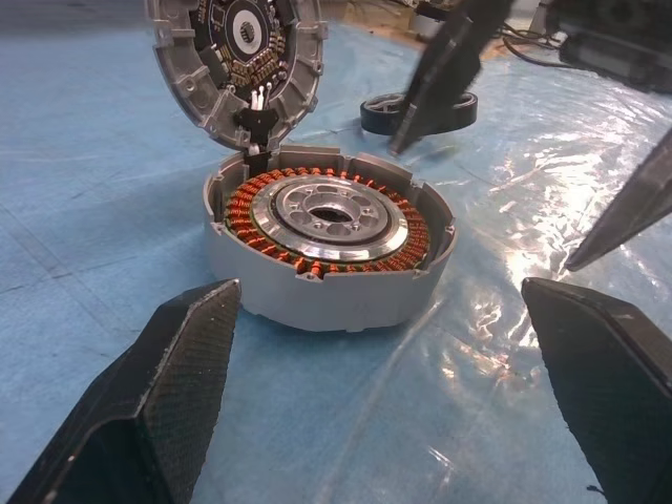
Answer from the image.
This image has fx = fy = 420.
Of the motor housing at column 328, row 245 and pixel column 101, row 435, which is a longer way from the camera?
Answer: the motor housing at column 328, row 245
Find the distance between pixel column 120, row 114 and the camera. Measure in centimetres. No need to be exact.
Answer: 25 cm
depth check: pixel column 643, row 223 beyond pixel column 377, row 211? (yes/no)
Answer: no
